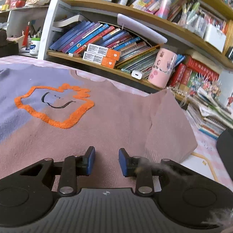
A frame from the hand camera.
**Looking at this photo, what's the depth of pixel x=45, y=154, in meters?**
approx. 0.132 meters

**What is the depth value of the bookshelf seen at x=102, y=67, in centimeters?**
approx. 53.9 centimeters

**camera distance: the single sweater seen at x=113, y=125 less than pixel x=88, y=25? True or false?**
true

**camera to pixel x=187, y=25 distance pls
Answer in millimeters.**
approx. 391 millimeters

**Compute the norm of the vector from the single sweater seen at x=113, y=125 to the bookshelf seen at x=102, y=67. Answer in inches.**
approx. 15.1 inches

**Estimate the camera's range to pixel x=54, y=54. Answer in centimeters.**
approx. 53.8 centimeters

